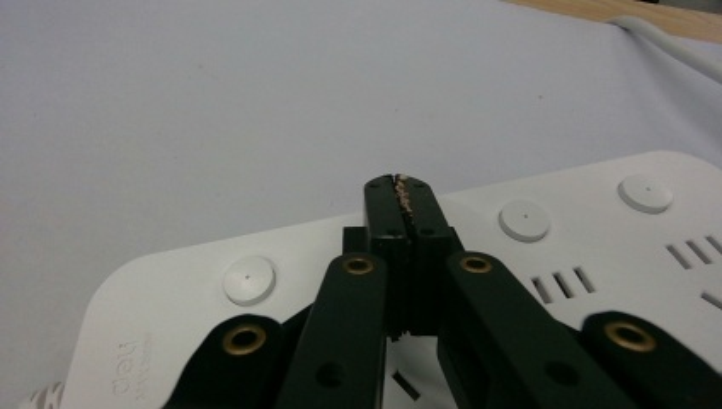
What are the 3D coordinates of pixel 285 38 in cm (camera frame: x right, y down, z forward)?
(-5.6, -12.4, 27.7)

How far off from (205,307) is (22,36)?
0.351 meters

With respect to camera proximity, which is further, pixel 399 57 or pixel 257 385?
pixel 399 57

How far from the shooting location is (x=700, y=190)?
0.395 ft

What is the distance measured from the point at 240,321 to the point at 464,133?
0.526 feet

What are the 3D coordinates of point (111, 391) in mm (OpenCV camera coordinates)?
(-60, 45, 88)

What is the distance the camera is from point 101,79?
250 millimetres

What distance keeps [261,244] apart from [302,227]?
13 millimetres

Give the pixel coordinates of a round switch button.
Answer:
(523, 218)

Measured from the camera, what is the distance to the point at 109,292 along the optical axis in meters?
0.105

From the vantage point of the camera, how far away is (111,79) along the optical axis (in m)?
0.250

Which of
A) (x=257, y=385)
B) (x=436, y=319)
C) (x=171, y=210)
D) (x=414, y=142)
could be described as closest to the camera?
(x=257, y=385)

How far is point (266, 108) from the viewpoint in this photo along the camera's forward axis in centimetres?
21.7

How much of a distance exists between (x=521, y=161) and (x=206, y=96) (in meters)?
0.186

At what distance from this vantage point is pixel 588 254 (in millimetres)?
106

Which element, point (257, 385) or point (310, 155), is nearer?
point (257, 385)

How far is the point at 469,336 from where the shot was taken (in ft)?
0.206

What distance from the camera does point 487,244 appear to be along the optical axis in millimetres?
110
